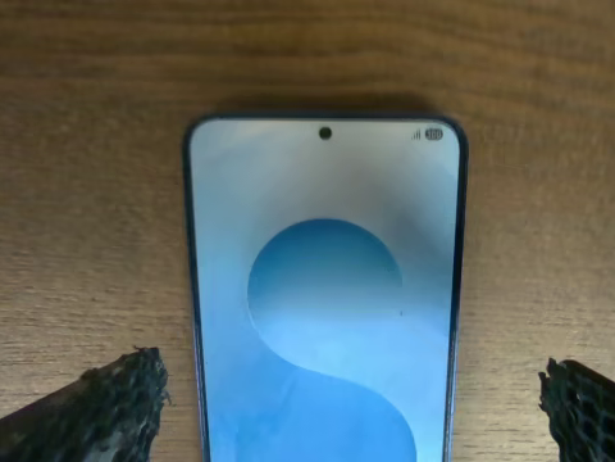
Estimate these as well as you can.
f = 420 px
1. How far ahead along the tool axis is the phone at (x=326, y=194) from the TCP? No need to be exact.
4 centimetres.
2. In this wrist-cam shot, should you move up or down to point straight at the phone?
Up.
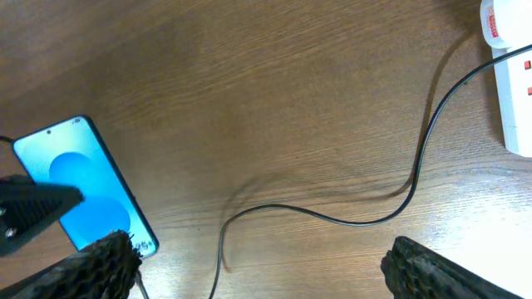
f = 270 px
3. How far ahead along the tool axis is the white adapter from the TCP? No need to be exact.
16 centimetres.
4. In this wrist-cam shot, should you move up or down to point straight at the white adapter?
Up.
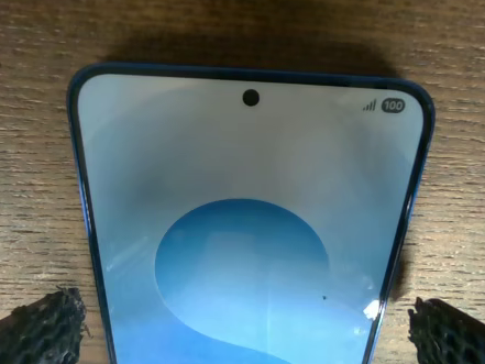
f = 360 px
5. In this wrist-cam shot, should you move up or down to point straight at the phone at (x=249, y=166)?
Up.
